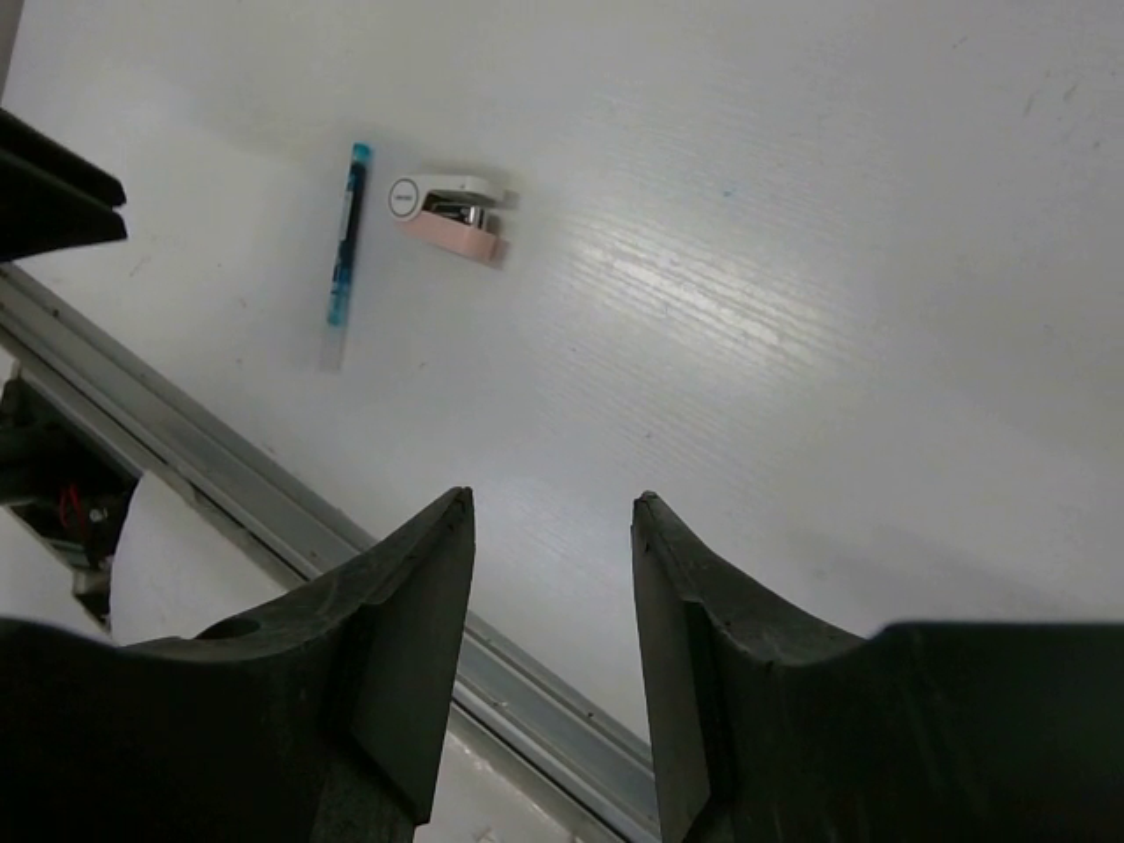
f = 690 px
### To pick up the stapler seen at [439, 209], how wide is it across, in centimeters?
3.7 cm

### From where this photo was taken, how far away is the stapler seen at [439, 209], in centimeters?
37.5 cm

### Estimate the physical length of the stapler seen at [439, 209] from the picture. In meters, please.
0.057 m

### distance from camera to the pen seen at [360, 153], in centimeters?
41.9 cm

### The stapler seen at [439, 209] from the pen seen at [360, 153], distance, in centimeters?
8.6 cm

